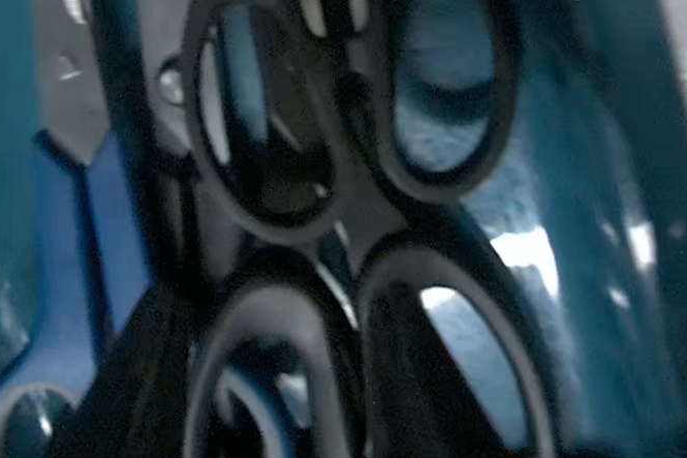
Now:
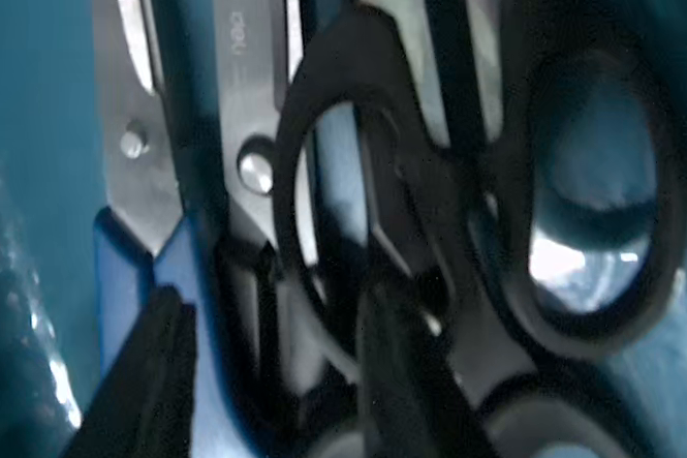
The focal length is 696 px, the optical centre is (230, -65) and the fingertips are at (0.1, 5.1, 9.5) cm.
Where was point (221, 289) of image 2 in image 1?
[147, 195]
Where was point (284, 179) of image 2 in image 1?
[192, 78]
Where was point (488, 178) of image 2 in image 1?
[358, 61]
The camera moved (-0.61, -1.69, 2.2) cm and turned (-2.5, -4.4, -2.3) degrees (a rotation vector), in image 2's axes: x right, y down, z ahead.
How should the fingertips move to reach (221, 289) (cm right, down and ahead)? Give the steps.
Same point in image 1: (147, 195)
Lens distortion: small
Without the rotation = (147, 195) rotated by (2.5, 4.4, 2.3) degrees = (192, 157)
Disparity in y = 157 - 289 = -132 px
Pixels from centre = 157 - (-65) = 222 px
Depth = (focal length · move down - pixels from centre · move ahead) / disparity = (696 · (-1.69) - 222 · 2.2) / (-132) = (-1176.24 - 488.4) / (-132) = -1664.64 / (-132) = 12.6 cm
Right of the camera ≈ -0.2 cm
Down from the camera ≈ 6.0 cm
From the fingertips = (right, down, depth) - fingertips = (-0.2, 6.0, 12.6) - (0.1, 5.1, 9.5) = (-0.3, 0.9, 3.1) cm
Is that point where the fingertips would close? no
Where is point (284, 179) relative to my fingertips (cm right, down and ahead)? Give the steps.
Same point in image 1: (192, 78)
Lens distortion: small
Without the rotation = (192, 78) rotated by (2.5, 4.4, 2.3) degrees = (241, 46)
Disparity in y = 46 - 179 = -133 px
Pixels from centre = 46 - (-65) = 111 px
Depth = (focal length · move down - pixels from centre · move ahead) / disparity = (696 · (-1.69) - 111 · 2.2) / (-133) = (-1176.24 - 244.2) / (-133) = -1420.44 / (-133) = 10.7 cm
Right of the camera ≈ 0.8 cm
Down from the camera ≈ 3.5 cm
From the fingertips = (right, down, depth) - fingertips = (0.8, 3.5, 10.7) - (0.1, 5.1, 9.5) = (0.7, -1.6, 1.2) cm
Is that point where the fingertips would close? no
